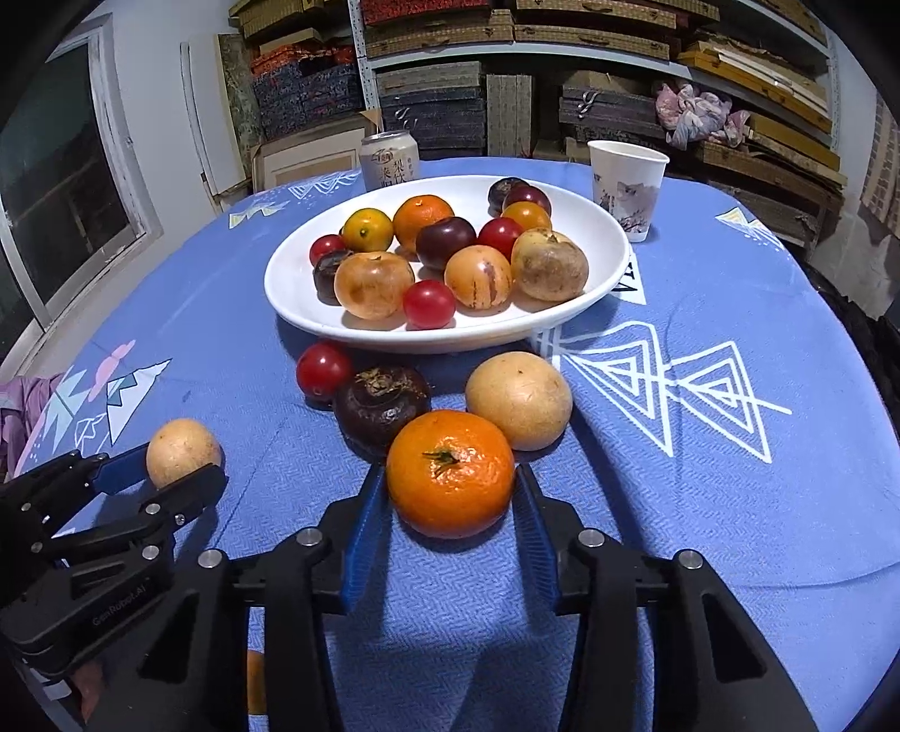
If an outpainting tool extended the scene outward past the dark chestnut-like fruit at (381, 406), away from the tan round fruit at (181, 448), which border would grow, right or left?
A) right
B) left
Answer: A)
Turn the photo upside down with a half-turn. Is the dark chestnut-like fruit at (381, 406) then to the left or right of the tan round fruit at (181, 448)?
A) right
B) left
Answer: B)
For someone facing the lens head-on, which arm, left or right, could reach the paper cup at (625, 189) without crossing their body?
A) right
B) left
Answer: B)
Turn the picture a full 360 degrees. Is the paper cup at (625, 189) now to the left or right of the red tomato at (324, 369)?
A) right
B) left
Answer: A)
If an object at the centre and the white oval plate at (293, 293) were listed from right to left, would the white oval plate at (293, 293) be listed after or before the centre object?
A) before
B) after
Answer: B)
